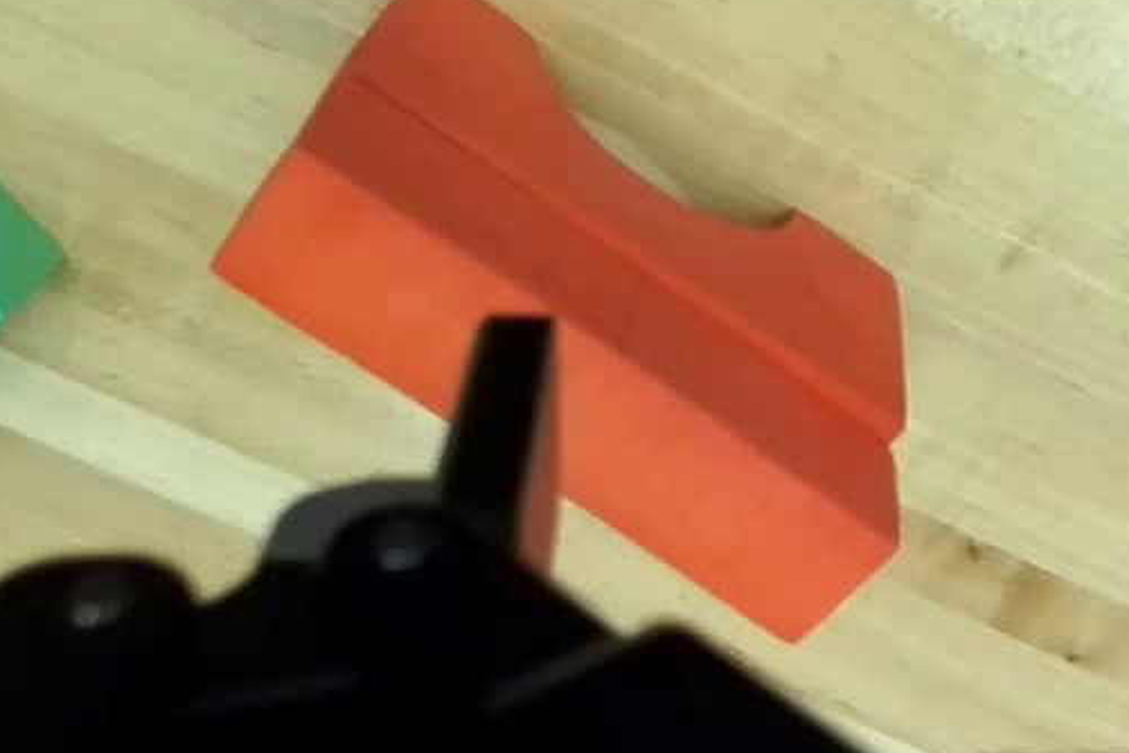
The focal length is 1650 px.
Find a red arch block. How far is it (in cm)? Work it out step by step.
Location: (447, 210)
Endpoints: (314, 114), (896, 501)
Apparent size = √((896 - 314)² + (501 - 114)²) = 699 px
Physical size ≈ 14.8 cm
Distance = focal length × physical size / apparent size = 1650 × 14.8 / 699 = 34.9 cm
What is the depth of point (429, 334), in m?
0.329
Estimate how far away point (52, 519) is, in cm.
50.6
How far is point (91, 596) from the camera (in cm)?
10.3
